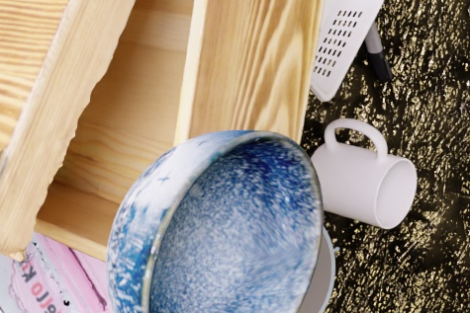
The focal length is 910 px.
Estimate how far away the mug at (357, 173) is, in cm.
93.9
